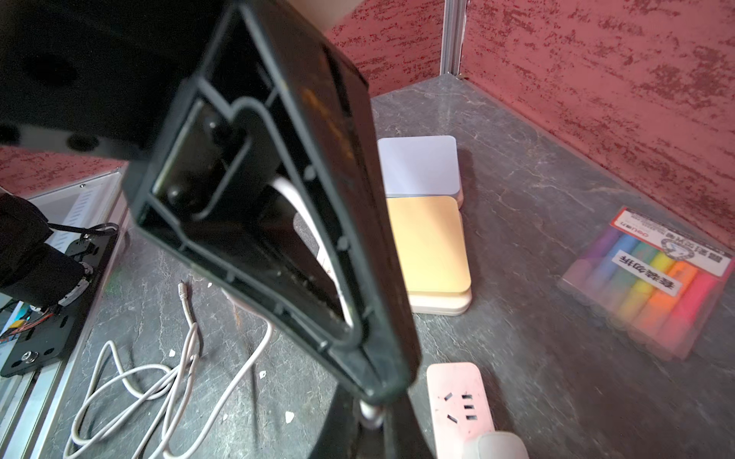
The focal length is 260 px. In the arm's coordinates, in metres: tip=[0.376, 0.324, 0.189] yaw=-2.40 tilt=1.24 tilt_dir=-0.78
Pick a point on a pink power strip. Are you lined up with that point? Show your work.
Pink power strip: pixel (458, 399)
Where the gripper would land if it went straight down: (364, 371)
Gap right in the picture ≈ 0.057 m
Gap up in the picture ≈ 0.021 m (measured in the arm's xy plane; from this camera angle, the point appears below the landing spot)
Picture right, in the arm's axes = (cos(yaw), sin(yaw)) = (cos(-2.40), sin(-2.40)) = (-0.737, -0.675)
Picture up, in the arm's axes = (-sin(yaw), cos(yaw)) = (0.675, -0.737)
Move = gap right × picture right + gap up × picture up = 0.057 × (-0.737, -0.675) + 0.021 × (0.675, -0.737) = (-0.028, -0.054) m
Target = tip + move = (0.376, 0.324) + (-0.028, -0.054) = (0.348, 0.270) m
Distance to move = √((-0.028)² + (-0.054)²) = 0.061 m
Lined up (within 0.02 m)? 0.061 ≥ 0.02, so no
